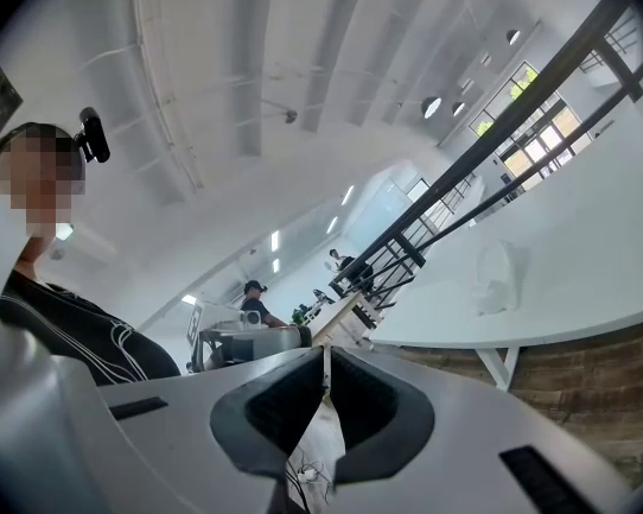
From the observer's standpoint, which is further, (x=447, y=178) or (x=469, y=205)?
(x=469, y=205)

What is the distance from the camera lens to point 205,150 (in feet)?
7.456

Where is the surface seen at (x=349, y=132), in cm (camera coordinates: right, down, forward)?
(71.0, -330.2, 418.0)

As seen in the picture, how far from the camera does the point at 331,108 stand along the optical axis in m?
3.416

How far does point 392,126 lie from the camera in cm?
496.1

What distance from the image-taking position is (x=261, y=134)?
2750mm

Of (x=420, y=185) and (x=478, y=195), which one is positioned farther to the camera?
(x=420, y=185)

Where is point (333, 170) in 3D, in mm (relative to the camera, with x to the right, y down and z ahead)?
(260, -1881, 3673)

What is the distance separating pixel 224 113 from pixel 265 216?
5.683ft

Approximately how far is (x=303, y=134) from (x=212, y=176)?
214.4 centimetres

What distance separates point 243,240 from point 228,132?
1.763m

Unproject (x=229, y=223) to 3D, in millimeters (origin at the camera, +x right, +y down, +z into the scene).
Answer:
(-1472, -536, 2692)

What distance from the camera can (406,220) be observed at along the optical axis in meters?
1.068

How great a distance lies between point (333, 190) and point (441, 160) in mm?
5018

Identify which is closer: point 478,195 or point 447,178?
point 447,178

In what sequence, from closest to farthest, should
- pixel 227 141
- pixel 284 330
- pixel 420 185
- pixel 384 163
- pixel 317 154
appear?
pixel 284 330 < pixel 227 141 < pixel 317 154 < pixel 384 163 < pixel 420 185

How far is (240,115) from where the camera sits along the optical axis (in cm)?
225.9

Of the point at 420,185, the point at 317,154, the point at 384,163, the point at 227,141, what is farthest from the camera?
the point at 420,185

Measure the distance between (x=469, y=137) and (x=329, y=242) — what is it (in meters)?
6.933

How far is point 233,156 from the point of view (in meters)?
2.761

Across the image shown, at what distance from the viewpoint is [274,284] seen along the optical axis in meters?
6.722

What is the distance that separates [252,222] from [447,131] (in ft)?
24.471

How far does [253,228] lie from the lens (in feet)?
9.212
